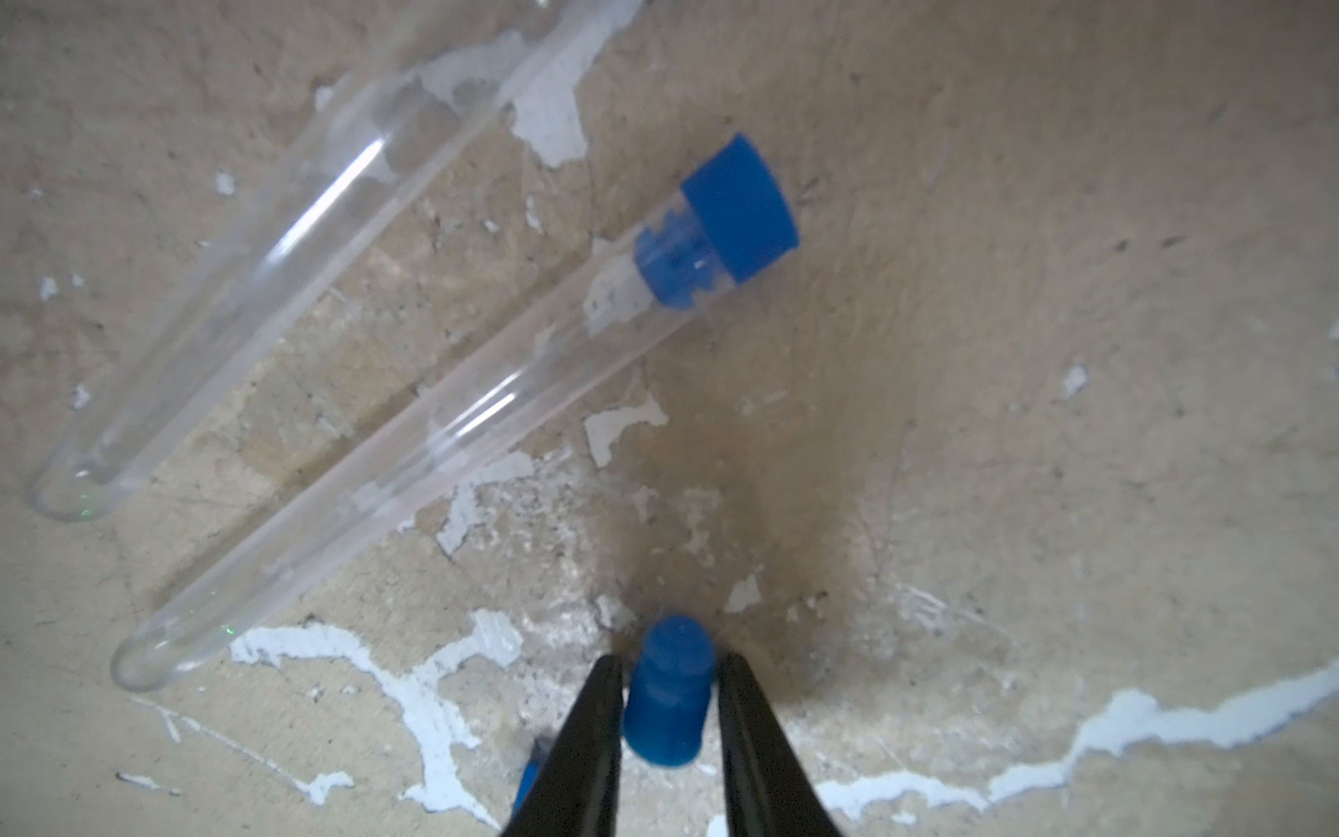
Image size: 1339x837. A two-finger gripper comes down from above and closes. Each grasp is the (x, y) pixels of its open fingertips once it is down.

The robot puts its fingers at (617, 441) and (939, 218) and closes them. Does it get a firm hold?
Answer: No

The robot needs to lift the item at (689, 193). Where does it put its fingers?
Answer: [[639, 115], [768, 354]]

